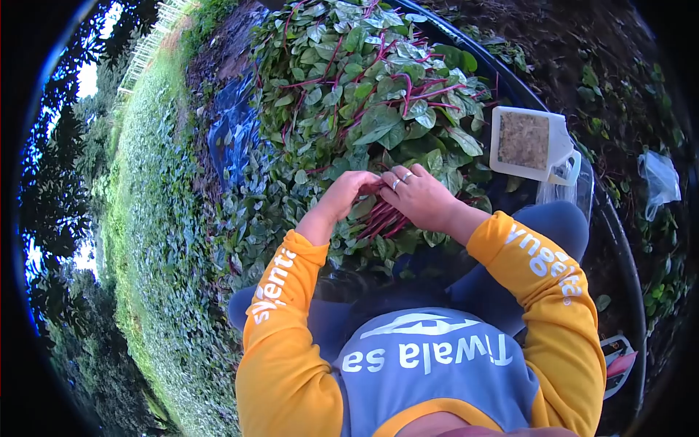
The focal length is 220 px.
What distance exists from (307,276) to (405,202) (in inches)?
8.29

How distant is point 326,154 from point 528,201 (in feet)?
2.13

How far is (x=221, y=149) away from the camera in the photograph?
45.89 inches

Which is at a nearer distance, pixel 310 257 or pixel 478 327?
pixel 478 327

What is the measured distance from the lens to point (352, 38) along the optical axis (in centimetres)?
46.7

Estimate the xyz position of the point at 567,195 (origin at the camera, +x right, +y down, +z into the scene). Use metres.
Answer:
(0.636, -0.064, 0.470)

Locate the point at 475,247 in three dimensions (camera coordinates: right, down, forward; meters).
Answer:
(0.176, 0.049, 0.312)

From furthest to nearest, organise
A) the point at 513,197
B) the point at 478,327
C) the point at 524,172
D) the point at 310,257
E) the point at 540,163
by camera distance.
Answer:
the point at 513,197, the point at 524,172, the point at 540,163, the point at 310,257, the point at 478,327

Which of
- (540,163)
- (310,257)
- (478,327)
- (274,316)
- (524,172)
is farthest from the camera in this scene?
(524,172)

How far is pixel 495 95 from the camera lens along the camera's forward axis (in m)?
0.56

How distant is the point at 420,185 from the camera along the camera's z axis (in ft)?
1.20

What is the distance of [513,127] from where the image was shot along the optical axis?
0.48 metres

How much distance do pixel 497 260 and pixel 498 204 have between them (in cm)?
39.1

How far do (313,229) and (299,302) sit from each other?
0.13 m

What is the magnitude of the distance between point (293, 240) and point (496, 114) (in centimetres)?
62.7

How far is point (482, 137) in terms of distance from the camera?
64.7cm

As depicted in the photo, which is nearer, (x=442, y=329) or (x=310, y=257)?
(x=442, y=329)

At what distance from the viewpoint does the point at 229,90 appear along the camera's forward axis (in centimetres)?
118.3

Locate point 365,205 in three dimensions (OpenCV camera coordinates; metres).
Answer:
(0.007, -0.022, 0.459)

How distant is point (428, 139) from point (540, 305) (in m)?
0.41

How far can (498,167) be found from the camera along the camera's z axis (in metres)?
0.55

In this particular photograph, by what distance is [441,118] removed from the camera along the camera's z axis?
46.7 cm

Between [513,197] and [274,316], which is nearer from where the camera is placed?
[274,316]
